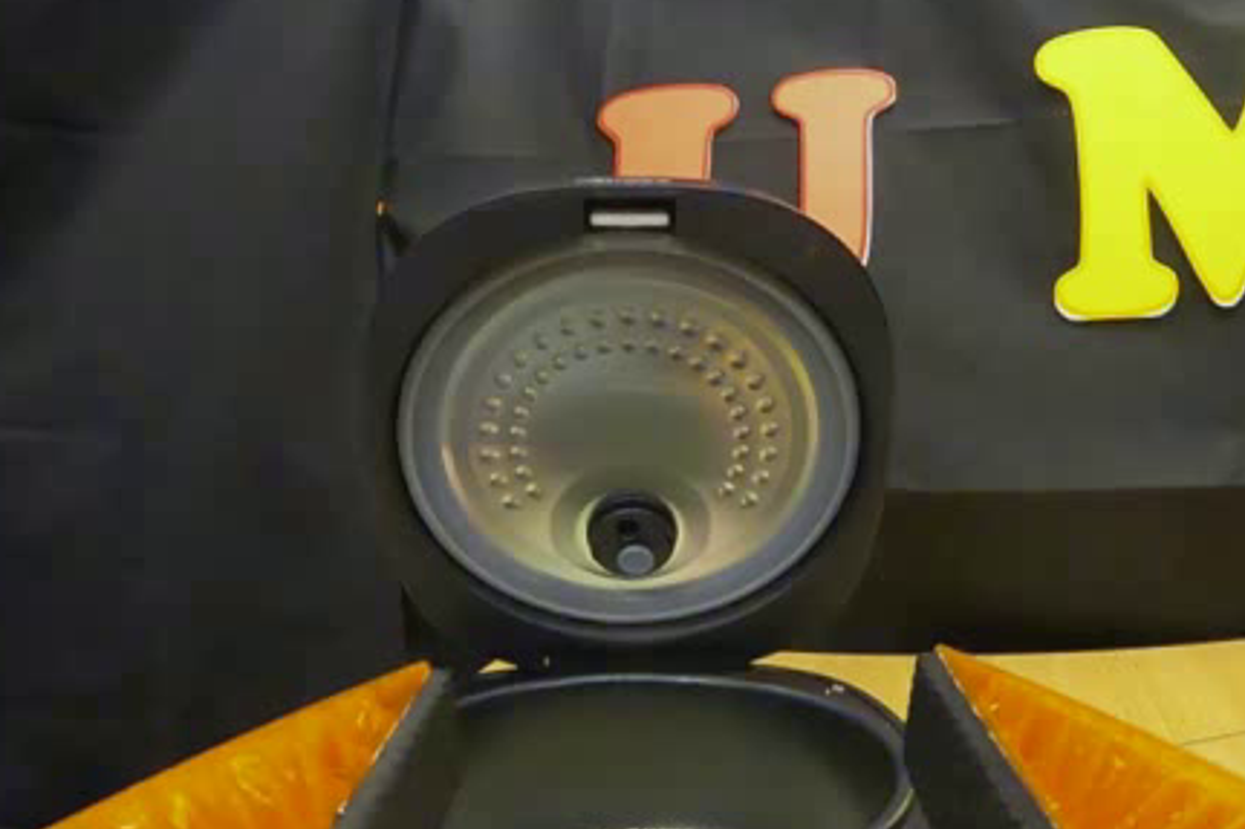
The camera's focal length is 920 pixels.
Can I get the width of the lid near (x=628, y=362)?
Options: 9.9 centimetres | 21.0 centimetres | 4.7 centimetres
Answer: 21.0 centimetres
